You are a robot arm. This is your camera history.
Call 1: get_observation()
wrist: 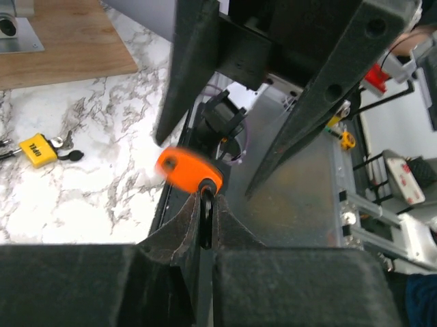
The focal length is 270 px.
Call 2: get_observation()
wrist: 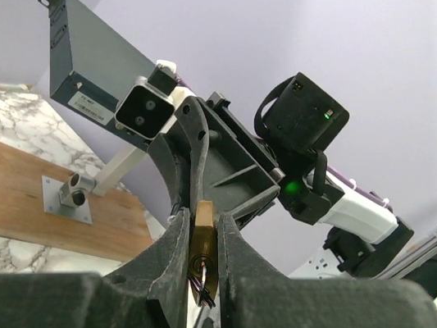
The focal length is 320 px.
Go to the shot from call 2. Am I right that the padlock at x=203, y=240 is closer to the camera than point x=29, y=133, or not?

Yes.

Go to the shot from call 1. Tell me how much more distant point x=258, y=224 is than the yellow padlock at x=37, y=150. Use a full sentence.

From the viewpoint, point x=258, y=224 is farther than the yellow padlock at x=37, y=150 by approximately 19.1 cm.

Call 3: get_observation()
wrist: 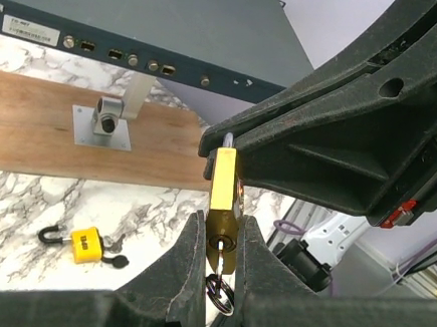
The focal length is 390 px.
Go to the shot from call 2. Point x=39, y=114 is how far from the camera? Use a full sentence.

Point x=39, y=114 has a depth from the camera of 82.0 cm.

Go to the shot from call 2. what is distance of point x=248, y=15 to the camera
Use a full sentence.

Seen from the camera, point x=248, y=15 lies at a depth of 79.2 cm.

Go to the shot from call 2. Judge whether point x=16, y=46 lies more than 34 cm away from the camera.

Yes.

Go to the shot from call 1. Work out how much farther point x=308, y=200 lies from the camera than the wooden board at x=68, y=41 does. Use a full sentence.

From the camera, point x=308, y=200 is more distant than the wooden board at x=68, y=41 by 18.4 cm.

